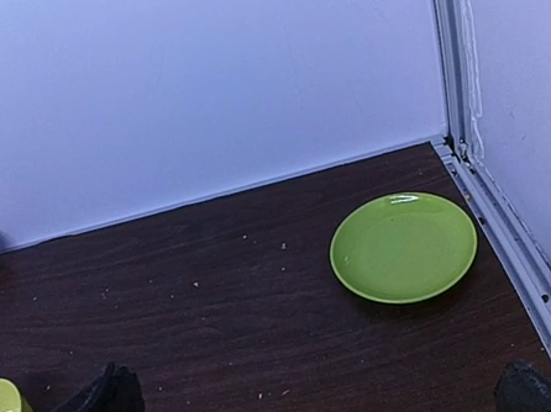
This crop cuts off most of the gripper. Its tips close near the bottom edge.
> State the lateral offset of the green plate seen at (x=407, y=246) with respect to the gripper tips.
Should be 3.8 inches to the right.
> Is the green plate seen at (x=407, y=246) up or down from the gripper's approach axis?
It's down in the gripper's frame.
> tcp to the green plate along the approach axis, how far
Around 11.3 inches forward.
